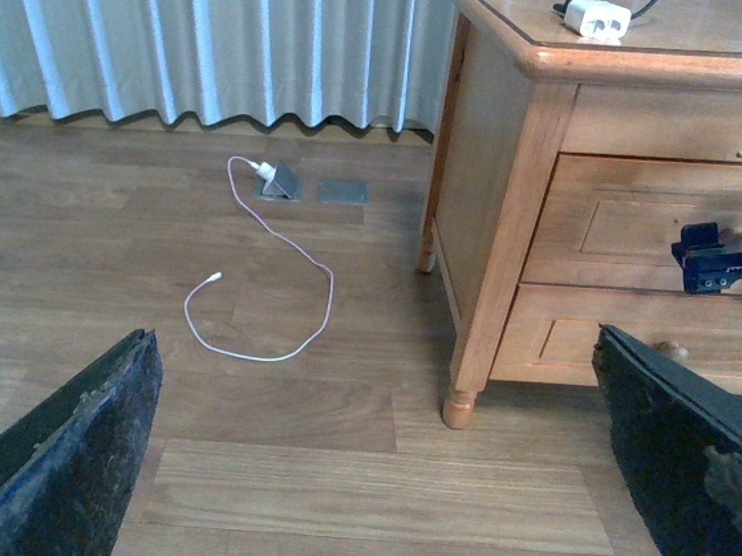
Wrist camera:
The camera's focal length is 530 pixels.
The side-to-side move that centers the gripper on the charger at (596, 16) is 0.220 meters to the right.
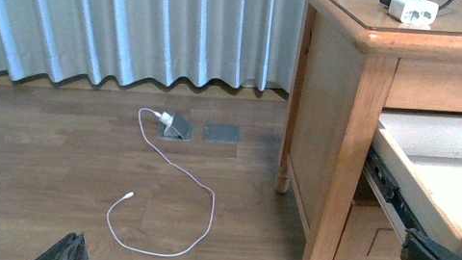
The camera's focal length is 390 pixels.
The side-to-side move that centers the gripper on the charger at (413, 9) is 0.230 meters to the right.
